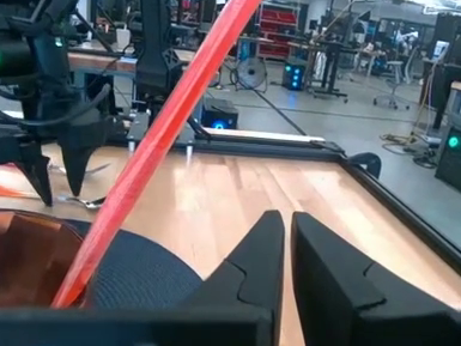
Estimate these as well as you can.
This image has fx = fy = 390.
Q: how to center the jaws on the red straw near 176,111? left or right, up or down, how much
No need to be exact. Don't use digits.
A: left: three centimetres and up: four centimetres
